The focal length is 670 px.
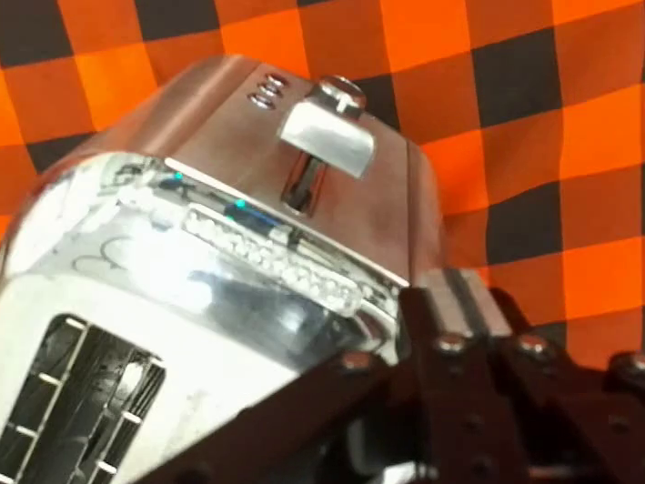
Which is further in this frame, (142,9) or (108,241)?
(142,9)

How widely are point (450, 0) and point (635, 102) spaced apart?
0.357 ft

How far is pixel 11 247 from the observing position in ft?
0.630

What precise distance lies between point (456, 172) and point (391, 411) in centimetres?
26.0

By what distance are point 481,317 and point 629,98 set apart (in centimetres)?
25.1

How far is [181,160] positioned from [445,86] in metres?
0.195

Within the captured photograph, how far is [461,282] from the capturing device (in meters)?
0.160

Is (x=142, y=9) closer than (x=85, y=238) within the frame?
No

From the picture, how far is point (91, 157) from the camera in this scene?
197mm

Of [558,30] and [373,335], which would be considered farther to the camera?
[558,30]

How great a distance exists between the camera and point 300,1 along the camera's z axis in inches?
13.38

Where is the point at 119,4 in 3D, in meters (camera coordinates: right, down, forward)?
(-0.105, -0.124, 0.348)

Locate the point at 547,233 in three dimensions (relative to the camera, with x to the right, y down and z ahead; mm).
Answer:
(125, -5, 370)

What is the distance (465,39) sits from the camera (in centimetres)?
34.0

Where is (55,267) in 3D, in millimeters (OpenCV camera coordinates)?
(-73, 7, 183)

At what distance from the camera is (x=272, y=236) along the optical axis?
191 mm

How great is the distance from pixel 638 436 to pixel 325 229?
11.7cm

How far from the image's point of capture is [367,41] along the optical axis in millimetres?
344

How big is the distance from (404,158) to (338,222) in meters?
0.099

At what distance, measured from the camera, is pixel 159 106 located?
0.759ft

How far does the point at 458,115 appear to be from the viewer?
0.353 metres

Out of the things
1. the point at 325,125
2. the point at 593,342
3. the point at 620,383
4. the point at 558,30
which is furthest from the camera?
the point at 593,342

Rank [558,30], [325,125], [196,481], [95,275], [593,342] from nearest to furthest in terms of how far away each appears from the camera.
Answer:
[196,481], [95,275], [325,125], [558,30], [593,342]
